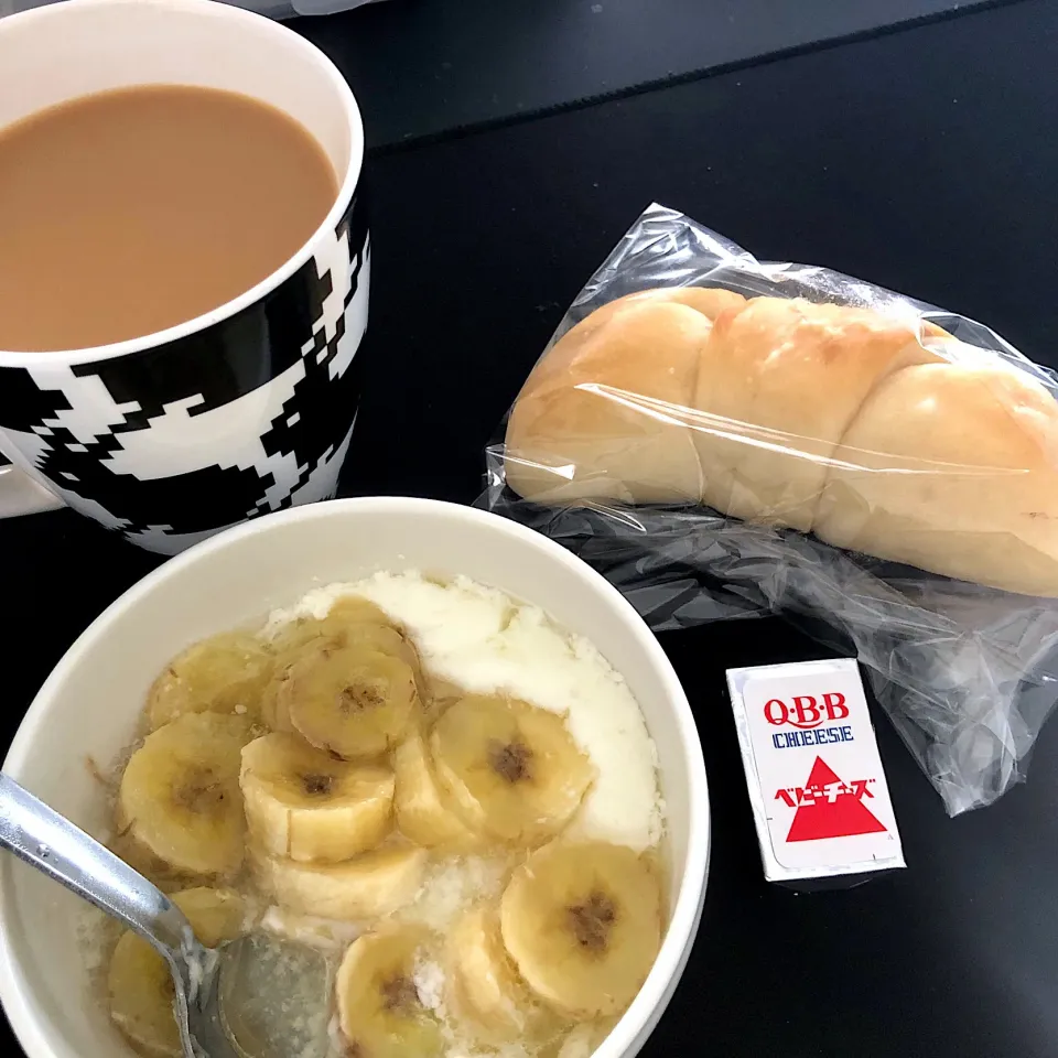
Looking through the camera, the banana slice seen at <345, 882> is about 32.3 cm away.
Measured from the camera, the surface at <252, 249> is 32.9 cm away.
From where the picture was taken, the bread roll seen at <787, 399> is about 36.3 cm away.
